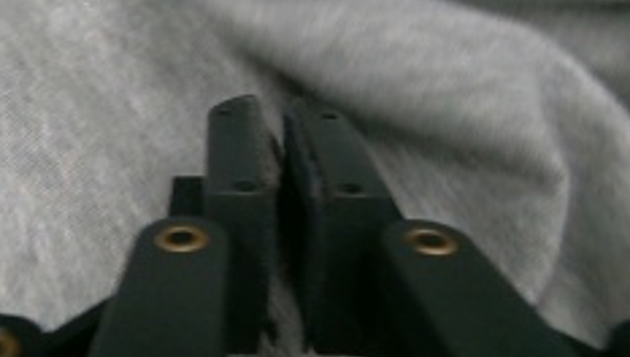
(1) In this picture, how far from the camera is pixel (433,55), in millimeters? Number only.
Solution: 129
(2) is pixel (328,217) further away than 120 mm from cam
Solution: nope
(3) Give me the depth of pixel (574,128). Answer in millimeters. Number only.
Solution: 135
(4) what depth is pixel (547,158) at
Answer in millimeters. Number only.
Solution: 125
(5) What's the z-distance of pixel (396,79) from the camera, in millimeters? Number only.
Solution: 127
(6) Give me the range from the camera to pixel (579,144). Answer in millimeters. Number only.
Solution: 136
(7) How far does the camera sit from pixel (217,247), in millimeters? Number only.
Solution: 74
